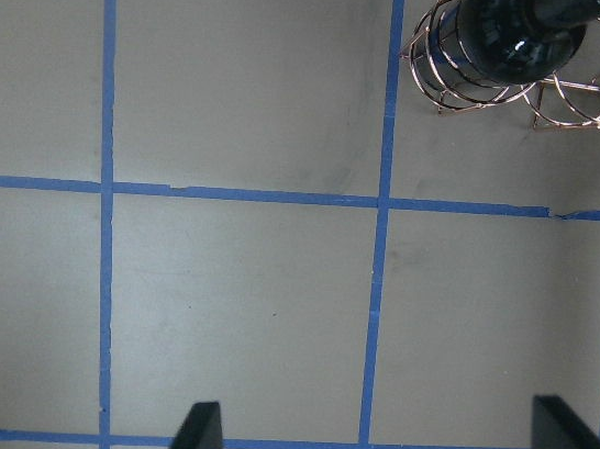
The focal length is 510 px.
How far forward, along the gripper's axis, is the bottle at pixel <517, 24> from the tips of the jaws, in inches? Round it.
4 in.
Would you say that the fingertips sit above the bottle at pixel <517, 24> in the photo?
No.
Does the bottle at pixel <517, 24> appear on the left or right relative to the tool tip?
Right.
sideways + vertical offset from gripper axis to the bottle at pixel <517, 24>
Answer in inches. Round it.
Right 3 in and up 6 in.
